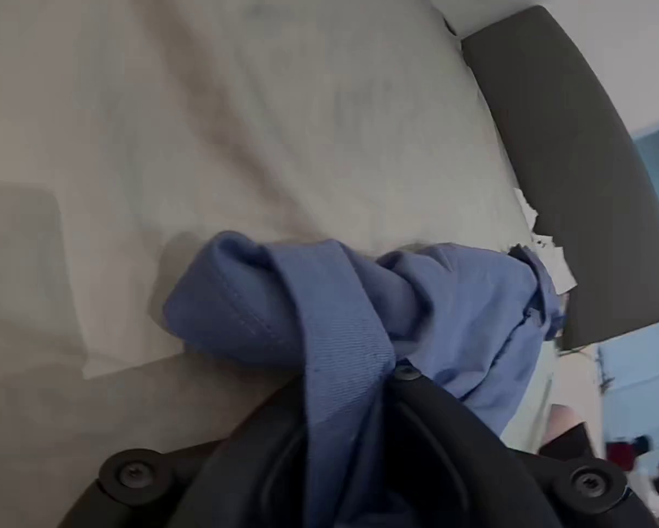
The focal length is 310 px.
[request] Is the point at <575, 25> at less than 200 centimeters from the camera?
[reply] Yes
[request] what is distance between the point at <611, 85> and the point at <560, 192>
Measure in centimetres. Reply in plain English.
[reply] About 56.2 centimeters.
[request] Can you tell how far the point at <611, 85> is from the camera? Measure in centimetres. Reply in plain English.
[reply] 73.7 centimeters.
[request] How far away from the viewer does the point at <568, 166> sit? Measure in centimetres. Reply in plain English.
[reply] Maybe 84.8 centimeters.
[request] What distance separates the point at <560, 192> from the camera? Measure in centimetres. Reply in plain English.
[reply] 87.5 centimeters or so.
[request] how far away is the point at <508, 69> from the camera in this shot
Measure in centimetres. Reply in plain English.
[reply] 100.3 centimeters, roughly.
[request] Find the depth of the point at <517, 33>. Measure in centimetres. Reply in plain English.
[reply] I'd say 96.0 centimeters.
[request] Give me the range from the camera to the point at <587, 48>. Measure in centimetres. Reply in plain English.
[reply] Roughly 77.9 centimeters from the viewpoint.
